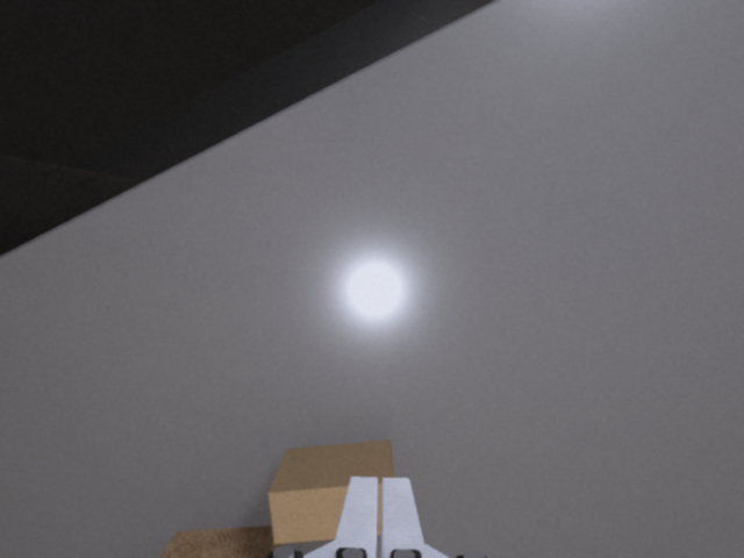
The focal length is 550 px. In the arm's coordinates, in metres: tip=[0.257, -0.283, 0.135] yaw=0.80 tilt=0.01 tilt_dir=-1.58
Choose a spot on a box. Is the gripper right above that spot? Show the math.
Box: pixel (322, 487)
Spot straight below the gripper: (383, 365)
Gap right in the picture ≈ -0.028 m
Gap up in the picture ≈ -0.047 m
Picture right, in the arm's axes = (cos(yaw), sin(yaw)) = (cos(0.80), sin(0.80)) = (0.697, 0.717)
Picture up, in the arm's axes = (-sin(yaw), cos(yaw)) = (-0.717, 0.697)
Move = gap right × picture right + gap up × picture up = -0.028 × (0.697, 0.717) + (-0.047) × (-0.717, 0.697) = (0.014, -0.053) m
Target = tip + move = (0.257, -0.283) + (0.014, -0.053) = (0.271, -0.336) m
Distance to move = √(0.014² + (-0.053)²) = 0.055 m
Lined up (within 0.02 m)? 0.055 ≥ 0.02, so no
